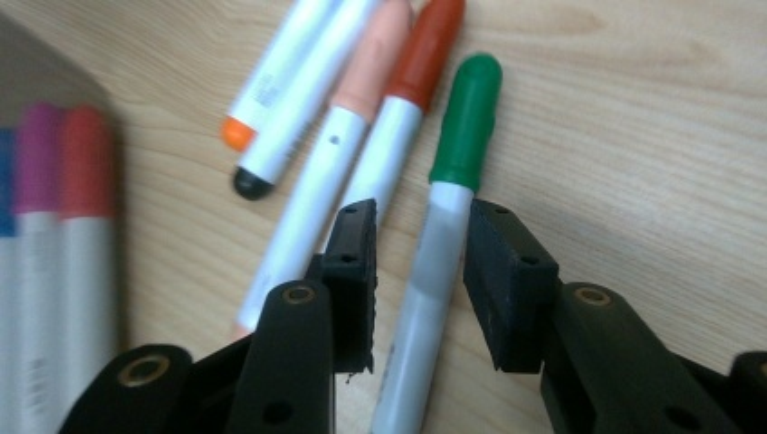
Compute the norm of the vector from the green-capped marker at pixel (462, 127) to the red-capped marker at pixel (426, 55). 2.9cm
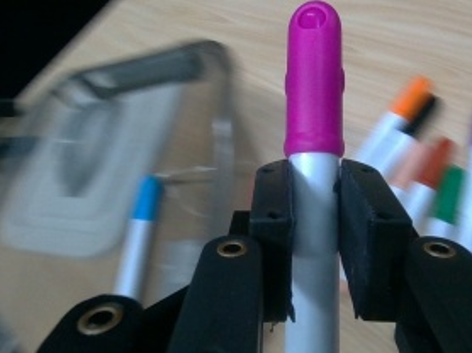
Compute the norm of the vector from the blue-capped marker at pixel (141, 228) to the magenta-capped marker at pixel (313, 82). 28.1cm
